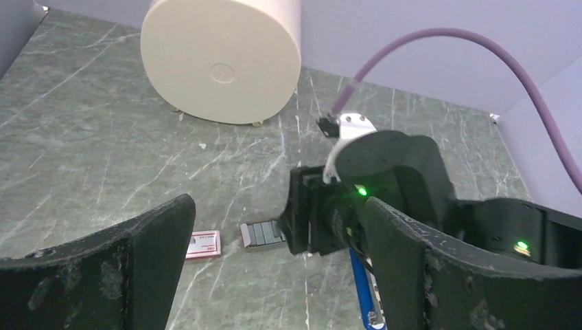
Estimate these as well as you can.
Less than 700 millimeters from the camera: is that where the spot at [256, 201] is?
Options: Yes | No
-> Yes
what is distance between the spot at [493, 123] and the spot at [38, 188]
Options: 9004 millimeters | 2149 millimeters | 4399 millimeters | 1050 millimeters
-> 1050 millimeters
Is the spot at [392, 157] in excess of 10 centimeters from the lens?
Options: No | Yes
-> Yes
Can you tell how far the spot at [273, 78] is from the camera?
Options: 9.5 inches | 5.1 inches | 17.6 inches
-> 17.6 inches
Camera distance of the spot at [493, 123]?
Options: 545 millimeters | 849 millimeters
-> 849 millimeters
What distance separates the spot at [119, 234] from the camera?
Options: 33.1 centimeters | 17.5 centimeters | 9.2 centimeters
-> 9.2 centimeters
